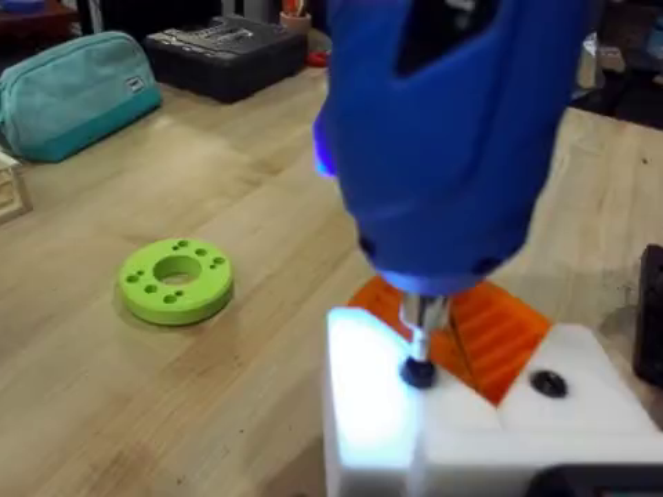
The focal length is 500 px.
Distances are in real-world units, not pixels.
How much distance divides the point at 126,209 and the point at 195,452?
0.277m

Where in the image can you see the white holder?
[372, 401]

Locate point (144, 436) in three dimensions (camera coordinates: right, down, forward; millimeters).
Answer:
(-114, 115, 301)

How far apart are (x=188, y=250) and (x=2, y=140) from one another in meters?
0.275

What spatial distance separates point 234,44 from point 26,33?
88.8 cm

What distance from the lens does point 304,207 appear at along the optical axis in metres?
0.528

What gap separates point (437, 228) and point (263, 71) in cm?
71.1

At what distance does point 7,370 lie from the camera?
325mm

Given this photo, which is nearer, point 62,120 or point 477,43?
point 477,43

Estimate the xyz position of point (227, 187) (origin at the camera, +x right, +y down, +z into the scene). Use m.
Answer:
(-0.114, -0.067, 0.543)

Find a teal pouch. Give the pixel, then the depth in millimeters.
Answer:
(75, 76), 556 millimeters

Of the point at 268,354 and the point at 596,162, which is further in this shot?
the point at 596,162

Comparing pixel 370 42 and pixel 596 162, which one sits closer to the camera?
pixel 370 42

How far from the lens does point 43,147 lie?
0.525 metres

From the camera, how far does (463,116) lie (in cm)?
10.2

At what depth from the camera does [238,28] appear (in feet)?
2.675

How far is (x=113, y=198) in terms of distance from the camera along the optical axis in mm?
500

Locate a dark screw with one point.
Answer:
(416, 372)

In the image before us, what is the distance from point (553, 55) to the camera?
0.329 ft

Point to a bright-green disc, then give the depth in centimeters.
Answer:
(174, 280), 41.0 centimeters

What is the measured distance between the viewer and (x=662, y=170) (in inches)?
27.93
